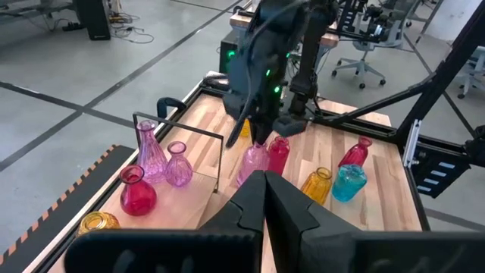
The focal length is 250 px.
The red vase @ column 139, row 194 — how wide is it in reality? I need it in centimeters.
5.8 cm
